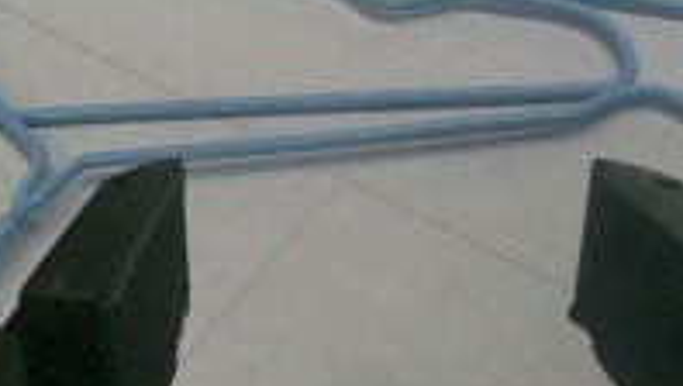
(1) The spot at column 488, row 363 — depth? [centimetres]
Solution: 15.6
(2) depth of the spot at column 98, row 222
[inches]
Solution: 3.2
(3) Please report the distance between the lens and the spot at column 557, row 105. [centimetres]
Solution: 19.4
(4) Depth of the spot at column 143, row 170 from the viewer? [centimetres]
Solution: 9.6
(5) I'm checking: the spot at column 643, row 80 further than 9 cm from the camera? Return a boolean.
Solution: True
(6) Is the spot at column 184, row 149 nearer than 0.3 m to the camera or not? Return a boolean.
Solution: True
